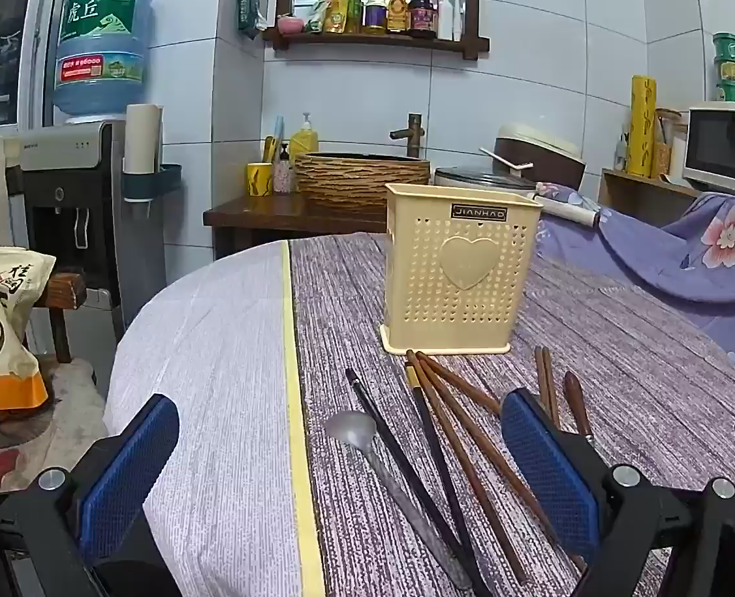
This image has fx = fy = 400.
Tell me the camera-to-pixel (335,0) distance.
104.4 cm
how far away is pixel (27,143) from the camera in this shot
67.6 cm
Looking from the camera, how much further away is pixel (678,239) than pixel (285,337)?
38.1 cm
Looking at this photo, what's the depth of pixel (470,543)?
18.8 cm
